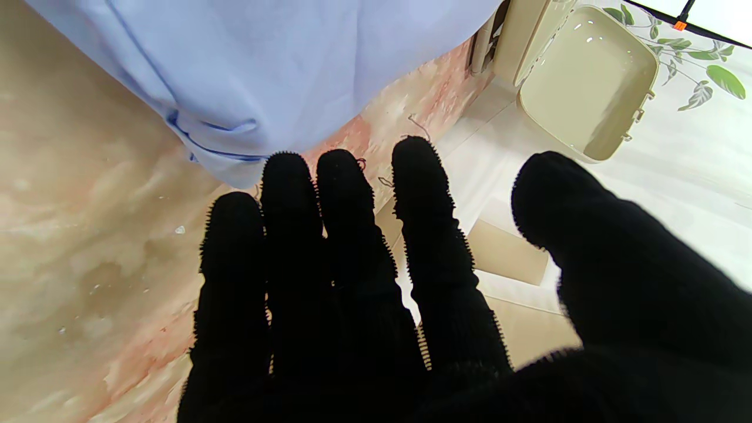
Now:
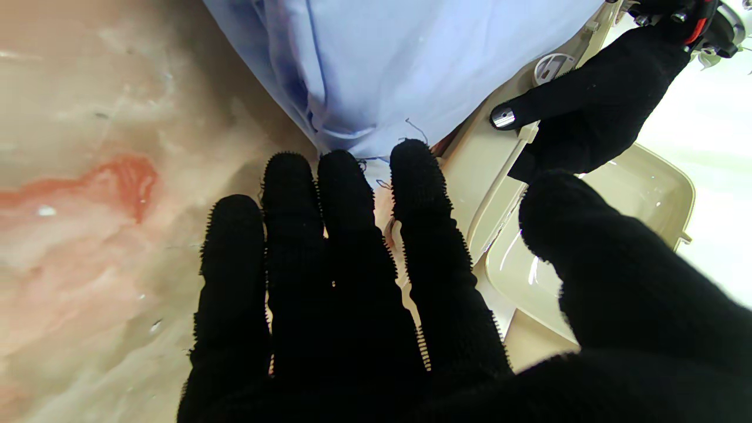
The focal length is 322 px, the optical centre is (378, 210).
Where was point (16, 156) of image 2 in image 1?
out of view
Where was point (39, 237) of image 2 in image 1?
out of view
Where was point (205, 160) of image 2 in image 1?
[21, 137]
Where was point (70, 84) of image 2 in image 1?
out of view
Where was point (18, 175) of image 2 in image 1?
out of view
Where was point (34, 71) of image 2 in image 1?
out of view
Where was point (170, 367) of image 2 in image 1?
[9, 357]
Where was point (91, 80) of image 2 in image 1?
out of view
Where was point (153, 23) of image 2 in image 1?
out of view
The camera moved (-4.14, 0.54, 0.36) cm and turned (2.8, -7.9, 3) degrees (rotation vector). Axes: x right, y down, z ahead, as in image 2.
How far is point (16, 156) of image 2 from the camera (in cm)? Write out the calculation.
In image 1: out of view, so can't triangulate
Depth ~ 7.6 cm
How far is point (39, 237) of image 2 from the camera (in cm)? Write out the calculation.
In image 1: out of view, so can't triangulate
Depth ~ 8.8 cm
